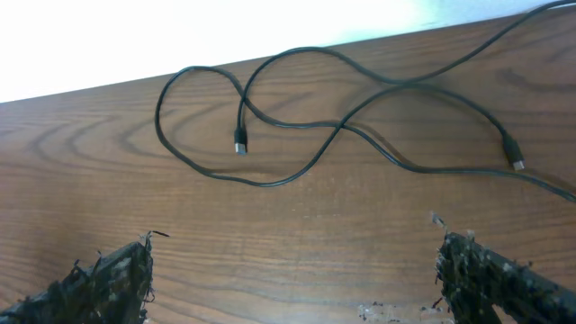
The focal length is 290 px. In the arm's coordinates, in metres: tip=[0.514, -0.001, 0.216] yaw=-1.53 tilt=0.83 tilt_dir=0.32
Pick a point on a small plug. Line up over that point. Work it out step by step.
Small plug: at (515, 157)
Going straight down, the gripper lands at: (351, 270)
Error right in the picture ≈ 0.159 m
Error up in the picture ≈ 0.099 m
Picture right, in the arm's axes = (cos(yaw), sin(yaw)) = (cos(-1.53), sin(-1.53)) = (0.041, -0.999)
Picture up, in the arm's axes = (-sin(yaw), cos(yaw)) = (0.999, 0.041)
Move = error right * picture right + error up * picture up = 0.159 * (0.041, -0.999) + 0.099 * (0.999, 0.041) = (0.105, -0.155) m
Goal = tip + move = (0.514, -0.001) + (0.105, -0.155) = (0.619, -0.156) m
Distance to move = sqrt(0.105^2 + (-0.155)^2) = 0.187 m
Lined up already (within 0.02 m)? 0.187 >= 0.02, so no
